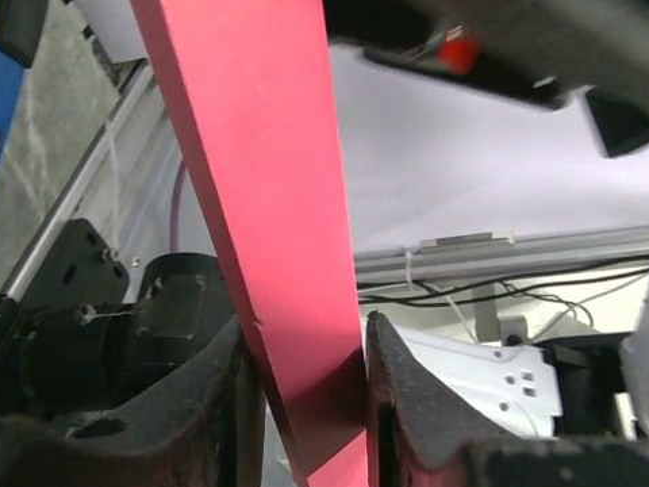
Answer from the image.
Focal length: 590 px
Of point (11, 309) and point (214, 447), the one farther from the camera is point (11, 309).
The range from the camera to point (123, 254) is 46.3cm.
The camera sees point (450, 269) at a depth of 65.9cm.
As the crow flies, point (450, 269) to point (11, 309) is 45.2cm.
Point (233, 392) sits 9.4cm from the camera.
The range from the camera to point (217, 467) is 7.5cm.
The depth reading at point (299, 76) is 8.7cm.
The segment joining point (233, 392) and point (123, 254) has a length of 39.6cm.
